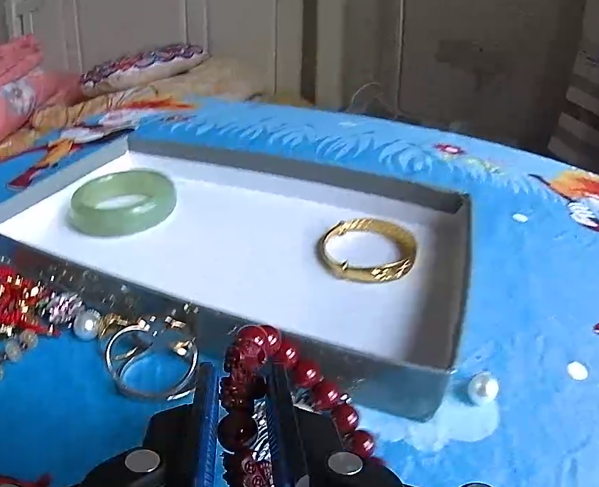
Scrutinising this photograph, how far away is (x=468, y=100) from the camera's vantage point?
3.641 ft

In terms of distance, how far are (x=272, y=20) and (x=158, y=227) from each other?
43.46 inches

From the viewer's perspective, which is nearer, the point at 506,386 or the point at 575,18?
the point at 506,386

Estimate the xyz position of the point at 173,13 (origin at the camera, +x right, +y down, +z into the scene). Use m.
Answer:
(-0.392, -0.771, 1.272)

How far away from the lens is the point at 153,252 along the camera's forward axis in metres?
0.261

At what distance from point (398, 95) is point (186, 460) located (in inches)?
48.34

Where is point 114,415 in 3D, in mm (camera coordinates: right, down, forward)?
(-75, 71, 160)

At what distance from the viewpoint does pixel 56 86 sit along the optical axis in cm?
120.4

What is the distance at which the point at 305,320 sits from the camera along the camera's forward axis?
0.216m

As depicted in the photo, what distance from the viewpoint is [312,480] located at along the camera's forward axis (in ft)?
0.237

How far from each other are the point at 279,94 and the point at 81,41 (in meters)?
0.891

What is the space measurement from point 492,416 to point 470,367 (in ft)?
0.098

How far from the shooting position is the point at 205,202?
1.044ft

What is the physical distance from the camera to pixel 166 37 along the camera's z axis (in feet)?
4.340

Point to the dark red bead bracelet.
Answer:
(254,426)

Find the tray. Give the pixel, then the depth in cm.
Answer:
[461,291], 20.2 cm

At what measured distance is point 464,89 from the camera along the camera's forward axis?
109.9 centimetres

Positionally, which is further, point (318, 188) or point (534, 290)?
point (318, 188)

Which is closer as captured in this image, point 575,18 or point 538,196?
point 538,196
